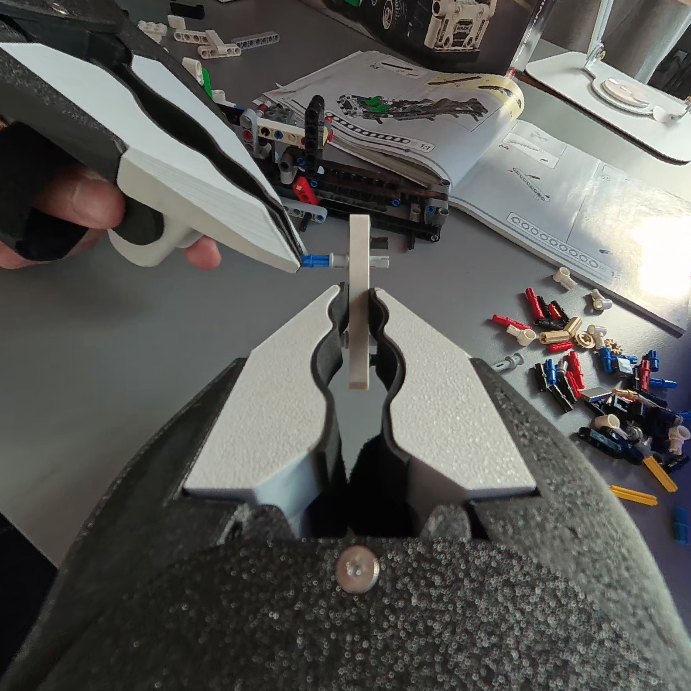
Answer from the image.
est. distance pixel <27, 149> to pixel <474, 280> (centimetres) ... 22.1
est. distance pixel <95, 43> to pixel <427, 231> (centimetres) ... 18.8
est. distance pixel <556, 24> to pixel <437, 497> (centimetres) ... 146.8
